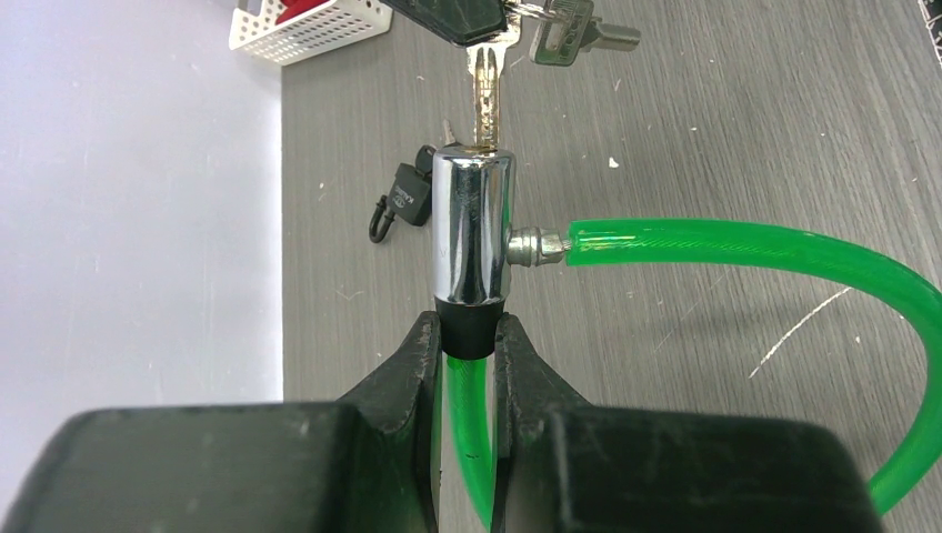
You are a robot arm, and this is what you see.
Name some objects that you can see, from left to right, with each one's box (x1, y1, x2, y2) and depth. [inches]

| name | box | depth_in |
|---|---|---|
| white plastic basket | [229, 0, 392, 66] | 23.2 |
| black padlock | [388, 163, 432, 227] | 19.6 |

